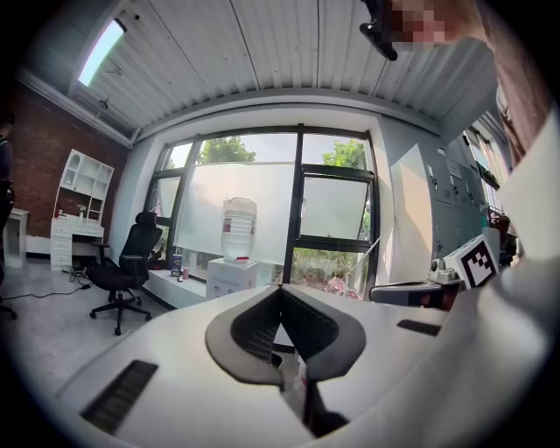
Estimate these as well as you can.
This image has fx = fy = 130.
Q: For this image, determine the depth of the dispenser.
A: 0.81m
